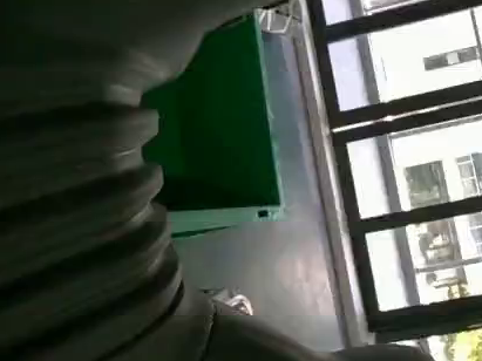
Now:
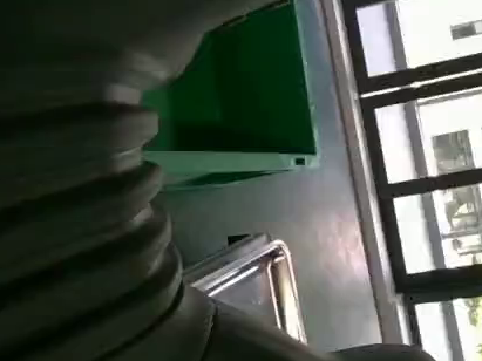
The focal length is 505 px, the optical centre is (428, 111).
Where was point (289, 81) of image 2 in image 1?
[253, 134]
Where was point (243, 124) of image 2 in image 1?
[206, 177]
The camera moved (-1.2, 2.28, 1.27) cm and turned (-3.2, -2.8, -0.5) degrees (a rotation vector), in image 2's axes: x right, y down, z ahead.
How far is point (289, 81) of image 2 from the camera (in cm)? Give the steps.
Same point in image 1: (253, 134)
Lens distortion: small
Corrected for the turn = (253, 134) rotated by (3.2, 2.8, 0.5) degrees = (280, 104)
Disparity in y = 104 − 81 = 23 px
Pixels from centre = 104 − 111 = -7 px
Depth = (focal length × move down − pixels from centre × move ahead) / disparity = (505 × 2.28 − (-7) × 1.27) / 23 = (1151.4 − (-8.89)) / 23 = 1160.29 / 23 = 50.4 cm
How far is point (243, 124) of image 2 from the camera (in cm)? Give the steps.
Same point in image 1: (206, 177)
Lens distortion: small
Corrected for the turn = (206, 177) rotated by (3.2, 2.8, 0.5) degrees = (236, 146)
Disparity in y = 146 − 124 = 22 px
Pixels from centre = 146 − 111 = 35 px
Depth = (focal length × move down − pixels from centre × move ahead) / disparity = (505 × 2.28 − 35 × 1.27) / 22 = (1151.4 − 44.45) / 22 = 1106.95 / 22 = 50.3 cm
